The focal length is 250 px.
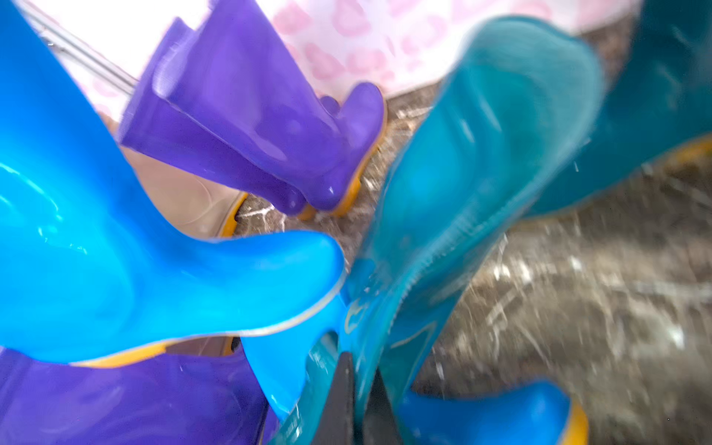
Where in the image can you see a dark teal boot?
(482, 153)

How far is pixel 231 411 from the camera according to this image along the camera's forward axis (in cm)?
28.7

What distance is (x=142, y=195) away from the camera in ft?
0.47

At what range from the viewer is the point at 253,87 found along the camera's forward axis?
0.26 m

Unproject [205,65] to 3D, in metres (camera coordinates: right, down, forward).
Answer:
(-0.129, -0.128, 0.216)

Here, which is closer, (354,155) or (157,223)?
(157,223)

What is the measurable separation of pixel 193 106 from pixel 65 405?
235 mm

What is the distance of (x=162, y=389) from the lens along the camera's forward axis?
0.783ft

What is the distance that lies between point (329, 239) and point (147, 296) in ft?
0.46

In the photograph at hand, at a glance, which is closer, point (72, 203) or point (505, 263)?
point (72, 203)

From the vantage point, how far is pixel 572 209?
263 millimetres

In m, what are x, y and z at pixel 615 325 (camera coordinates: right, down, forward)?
(0.231, 0.083, 0.218)

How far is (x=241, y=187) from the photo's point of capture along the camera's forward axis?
0.35m

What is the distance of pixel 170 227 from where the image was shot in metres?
0.17

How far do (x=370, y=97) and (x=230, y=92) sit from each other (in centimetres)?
26.0

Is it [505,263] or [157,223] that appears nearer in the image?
[157,223]

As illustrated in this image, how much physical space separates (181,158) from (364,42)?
0.34m

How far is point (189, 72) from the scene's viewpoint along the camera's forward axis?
0.20 metres
